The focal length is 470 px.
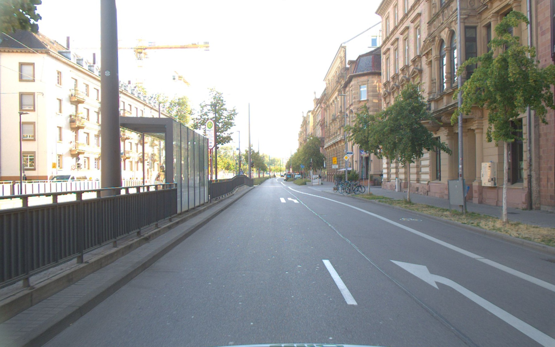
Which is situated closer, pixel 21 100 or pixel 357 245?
pixel 357 245

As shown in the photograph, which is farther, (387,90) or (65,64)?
(65,64)

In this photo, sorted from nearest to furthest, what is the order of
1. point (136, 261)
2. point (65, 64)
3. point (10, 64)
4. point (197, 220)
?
1. point (136, 261)
2. point (197, 220)
3. point (10, 64)
4. point (65, 64)

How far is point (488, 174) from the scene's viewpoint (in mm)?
20877

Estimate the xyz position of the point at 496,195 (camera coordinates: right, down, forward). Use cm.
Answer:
(946, 105, 2059)

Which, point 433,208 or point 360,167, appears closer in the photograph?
point 433,208

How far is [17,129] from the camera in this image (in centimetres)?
5223

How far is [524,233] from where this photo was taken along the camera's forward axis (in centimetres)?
1216

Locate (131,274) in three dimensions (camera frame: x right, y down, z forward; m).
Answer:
(-2.16, 1.42, 6.68)

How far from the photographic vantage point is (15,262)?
15.5 ft

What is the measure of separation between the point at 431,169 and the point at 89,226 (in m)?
26.2

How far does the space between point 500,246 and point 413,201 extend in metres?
15.0

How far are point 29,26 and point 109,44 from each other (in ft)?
11.2

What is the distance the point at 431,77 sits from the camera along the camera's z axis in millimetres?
29504

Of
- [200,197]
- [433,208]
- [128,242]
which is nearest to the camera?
[128,242]

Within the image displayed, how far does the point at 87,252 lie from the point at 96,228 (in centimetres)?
51

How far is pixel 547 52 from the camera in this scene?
56.6 feet

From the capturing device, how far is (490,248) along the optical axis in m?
10.5

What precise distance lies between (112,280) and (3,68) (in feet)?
182

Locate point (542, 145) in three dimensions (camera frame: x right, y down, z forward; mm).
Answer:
(9810, -910, 17584)

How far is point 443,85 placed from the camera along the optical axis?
25.2 metres

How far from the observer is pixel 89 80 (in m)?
64.7

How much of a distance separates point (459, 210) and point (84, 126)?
54.4 m
